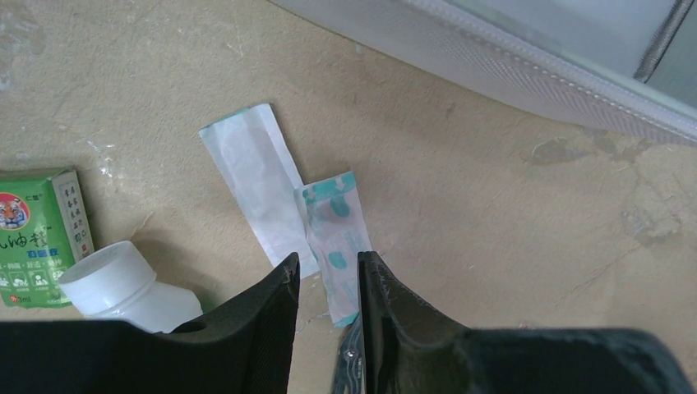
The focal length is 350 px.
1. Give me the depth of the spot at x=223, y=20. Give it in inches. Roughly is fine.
6 inches.
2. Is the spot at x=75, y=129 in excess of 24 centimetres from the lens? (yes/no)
No.
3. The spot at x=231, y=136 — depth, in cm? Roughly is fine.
15 centimetres.
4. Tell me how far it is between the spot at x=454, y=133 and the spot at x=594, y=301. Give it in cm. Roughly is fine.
15 centimetres.
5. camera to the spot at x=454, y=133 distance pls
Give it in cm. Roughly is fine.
17 centimetres.
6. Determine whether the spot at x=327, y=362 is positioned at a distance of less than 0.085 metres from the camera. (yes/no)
No.
